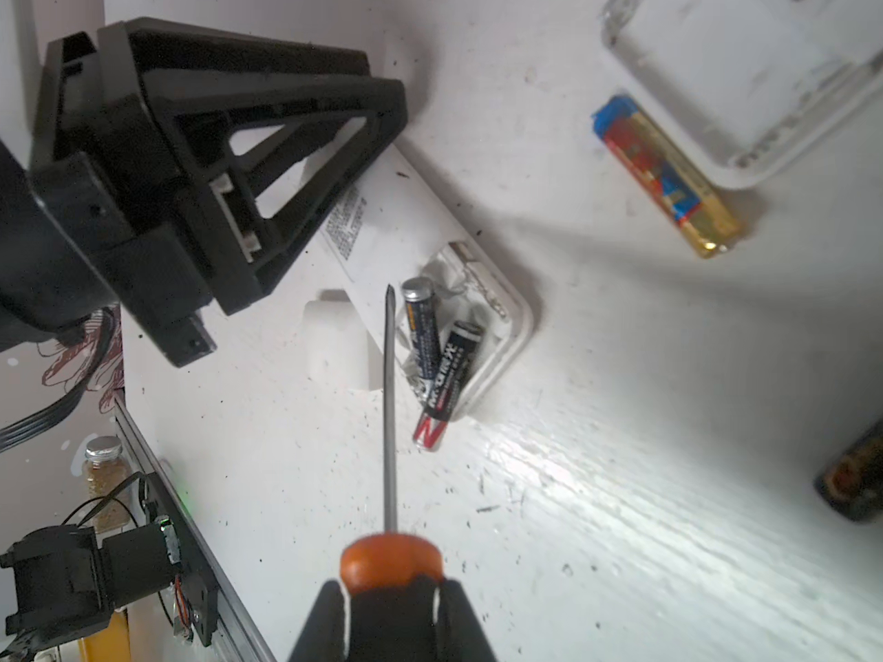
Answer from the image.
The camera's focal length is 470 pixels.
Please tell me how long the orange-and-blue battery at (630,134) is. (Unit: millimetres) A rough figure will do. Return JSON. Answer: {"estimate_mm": 42}
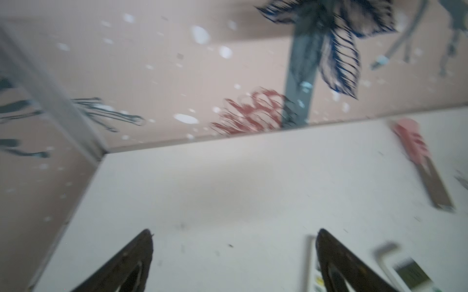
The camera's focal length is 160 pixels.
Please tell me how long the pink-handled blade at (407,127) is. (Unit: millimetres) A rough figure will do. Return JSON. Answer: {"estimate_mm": 121}
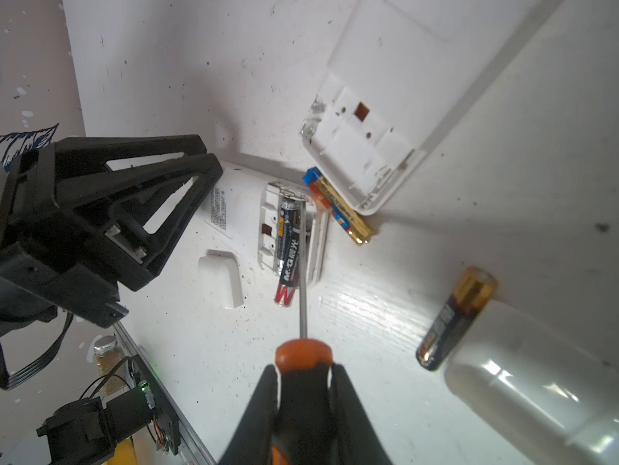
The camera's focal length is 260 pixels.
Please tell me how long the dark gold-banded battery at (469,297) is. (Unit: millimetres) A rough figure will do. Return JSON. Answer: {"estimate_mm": 43}
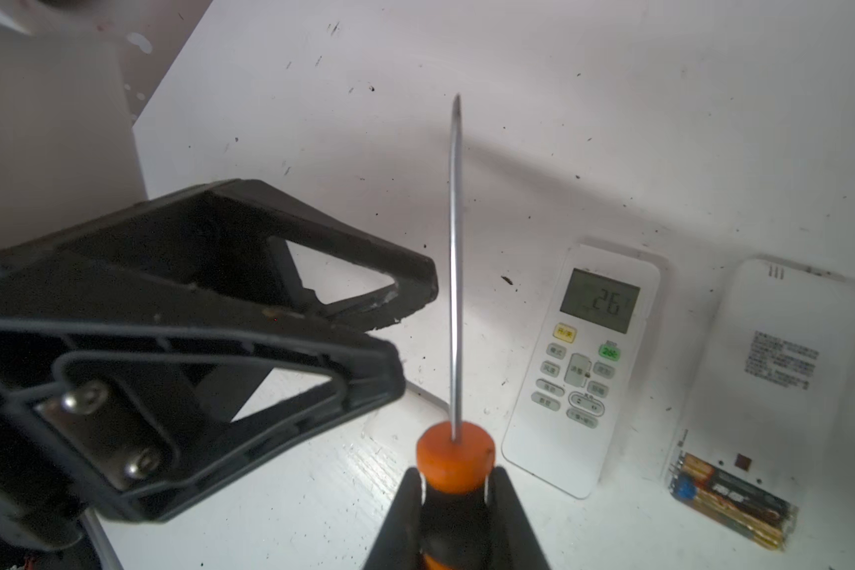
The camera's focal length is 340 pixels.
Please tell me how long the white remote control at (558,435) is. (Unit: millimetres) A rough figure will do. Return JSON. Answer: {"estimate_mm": 129}
